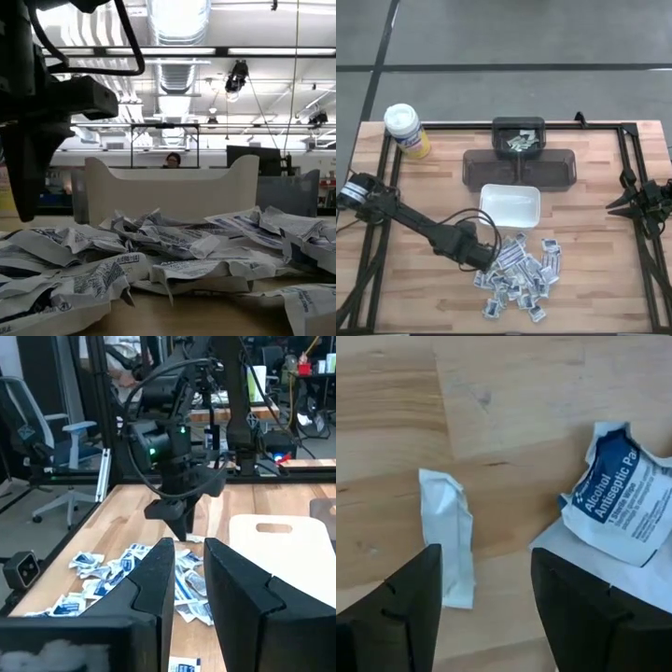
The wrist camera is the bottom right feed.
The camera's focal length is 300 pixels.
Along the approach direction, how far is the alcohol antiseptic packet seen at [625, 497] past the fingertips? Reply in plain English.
The approach-axis offset between the TCP and the alcohol antiseptic packet seen at [625, 497] is 1.4 centimetres.

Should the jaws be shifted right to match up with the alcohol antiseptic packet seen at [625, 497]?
yes

